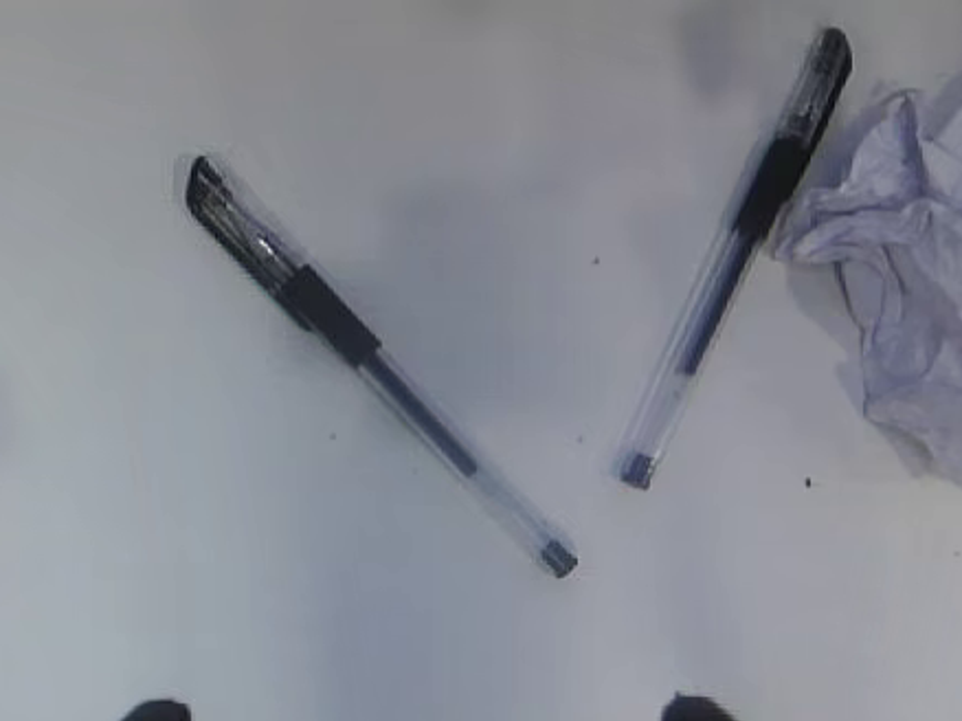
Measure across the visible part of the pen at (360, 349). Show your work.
Real size ≈ 15.2 cm
Endpoints: (191, 172), (573, 570)
Apparent size = sqrt((573 - 191)^2 + (570 - 172)^2) = 552 px
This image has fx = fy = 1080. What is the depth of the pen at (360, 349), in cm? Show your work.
Distance from the camera = focal length * real size / apparent size = 1080 * 15.2 / 552 = 29.7 cm
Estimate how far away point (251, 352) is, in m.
0.30
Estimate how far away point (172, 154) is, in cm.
29.3
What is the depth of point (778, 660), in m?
0.33
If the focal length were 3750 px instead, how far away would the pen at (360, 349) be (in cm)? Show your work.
Distance from the camera = focal length * real size / apparent size = 3750 * 15.2 / 552 = 103.3 cm
